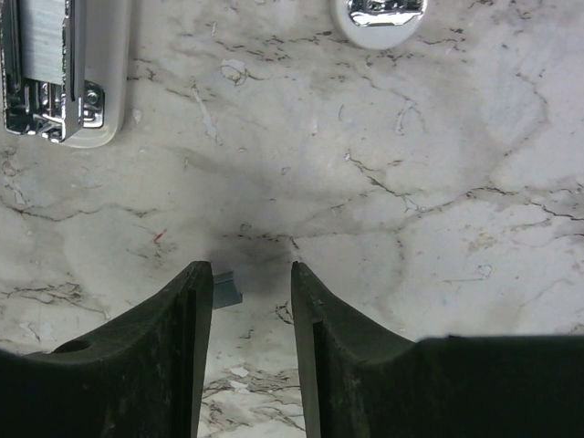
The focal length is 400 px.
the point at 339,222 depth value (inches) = 6.1
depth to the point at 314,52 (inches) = 4.9
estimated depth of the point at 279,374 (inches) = 7.5
